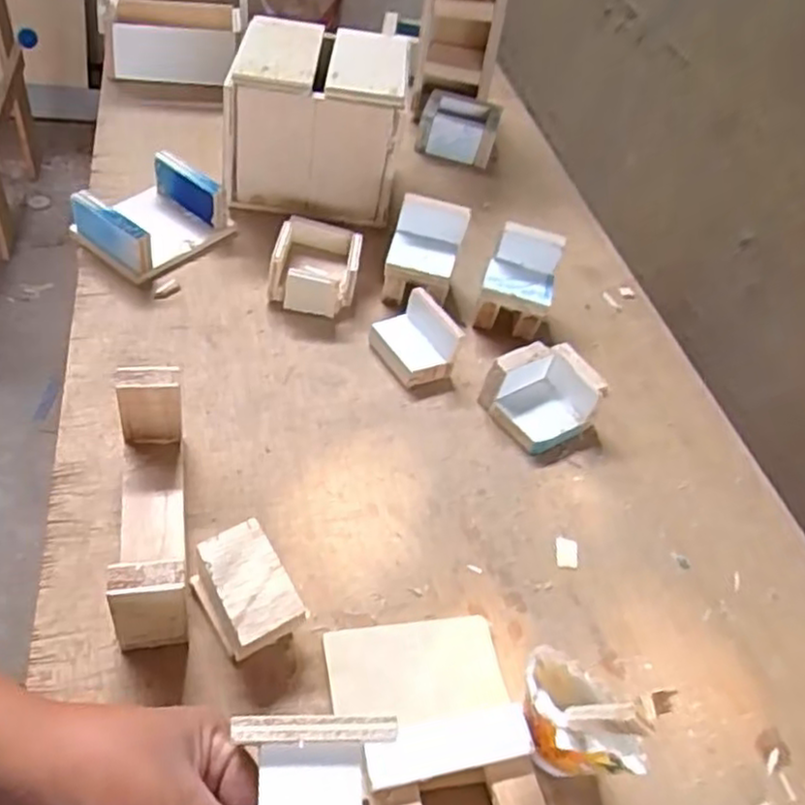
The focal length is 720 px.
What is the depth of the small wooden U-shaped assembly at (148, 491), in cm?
44.5
